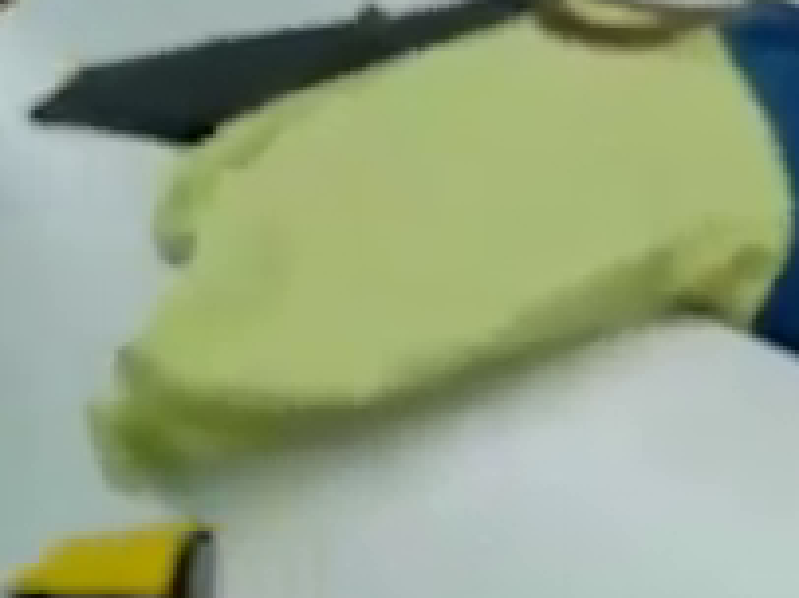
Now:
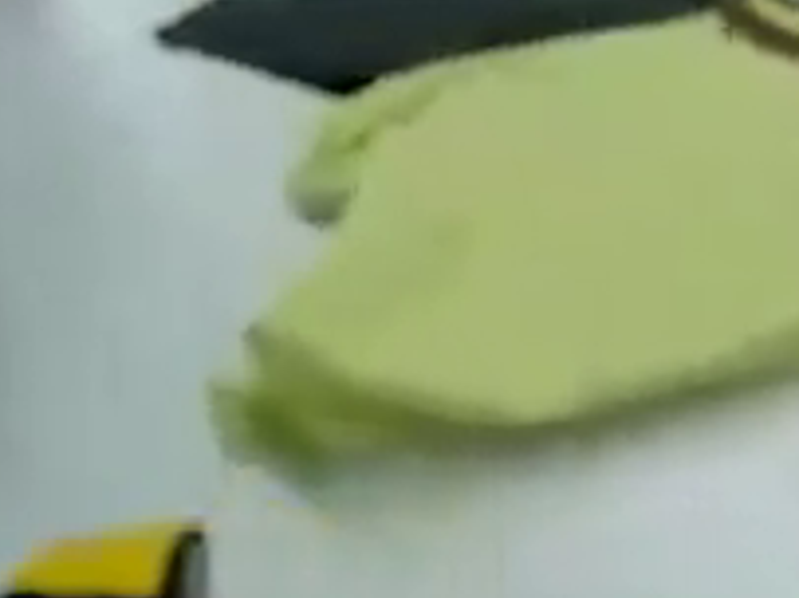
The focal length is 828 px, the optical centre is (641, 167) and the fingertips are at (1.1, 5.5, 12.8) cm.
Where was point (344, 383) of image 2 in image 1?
[191, 388]
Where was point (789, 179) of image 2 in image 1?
[593, 156]
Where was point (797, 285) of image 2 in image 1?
[594, 249]
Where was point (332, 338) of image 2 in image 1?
[183, 355]
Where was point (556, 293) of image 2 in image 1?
[376, 287]
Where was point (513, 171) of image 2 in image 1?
[344, 186]
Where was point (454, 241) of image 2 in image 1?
[295, 256]
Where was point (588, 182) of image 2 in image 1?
[410, 187]
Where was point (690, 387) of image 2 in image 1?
[499, 356]
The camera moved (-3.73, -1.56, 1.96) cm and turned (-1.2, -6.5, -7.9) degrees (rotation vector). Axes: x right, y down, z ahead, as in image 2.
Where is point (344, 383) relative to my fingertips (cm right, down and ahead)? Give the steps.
In image 1: (191, 388)
Lens distortion: too large to triangulate
Depth by eye ≈ 22.0 cm
Right of the camera ≈ -8.5 cm
Down from the camera ≈ 6.2 cm
Offset = (right, down, depth) - fingertips = (-8.5, 6.2, 22.0) - (1.1, 5.5, 12.8) = (-9.6, 0.7, 9.2) cm
Between the fingers? no
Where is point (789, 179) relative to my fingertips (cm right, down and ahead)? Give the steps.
In image 1: (593, 156)
Lens distortion: small
Without the rotation = (593, 156) rotated by (1.2, 6.5, 7.9) degrees = (690, 139)
Disparity in x = 690 - 789 = -99 px
Pixels from centre = 690 - 641 = 49 px
Depth = (focal length * move right - pixels from centre * move ahead) / disparity = (828 * (-3.73) - 49 * 1.96) / (-99) = (-3088.44 - 96.04) / (-99) = -3184.48 / (-99) = 32.2 cm
Right of the camera = (x - centre x) * depth / focal length = (789 - 641) * 32.2 / 828 = 5.8 cm
Down from the camera = (y - centre y) * depth / focal length = (179 - 167) * 32.2 / 828 = 0.5 cm
Offset = (right, down, depth) - fingertips = (5.8, 0.5, 32.2) - (1.1, 5.5, 12.8) = (4.7, -5.0, 19.4) cm
Between the fingers? no
